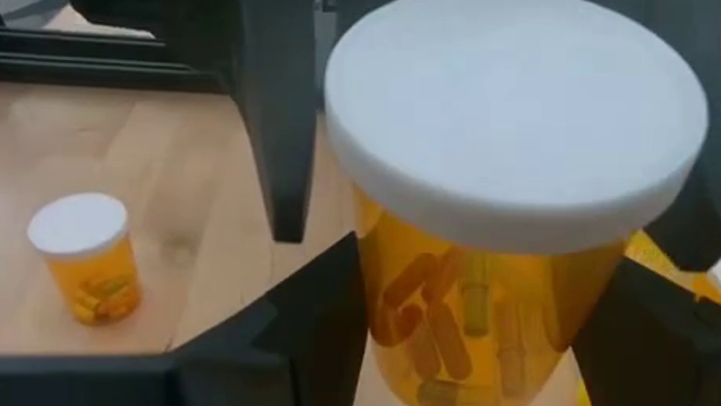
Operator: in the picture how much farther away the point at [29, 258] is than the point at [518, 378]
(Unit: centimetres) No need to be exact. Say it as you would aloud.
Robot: twenty-seven centimetres
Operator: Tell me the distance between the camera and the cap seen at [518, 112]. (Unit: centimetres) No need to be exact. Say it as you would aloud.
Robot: five centimetres
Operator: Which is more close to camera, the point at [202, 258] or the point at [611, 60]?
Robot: the point at [611, 60]
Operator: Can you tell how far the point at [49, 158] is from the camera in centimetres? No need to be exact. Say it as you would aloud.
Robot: forty-two centimetres
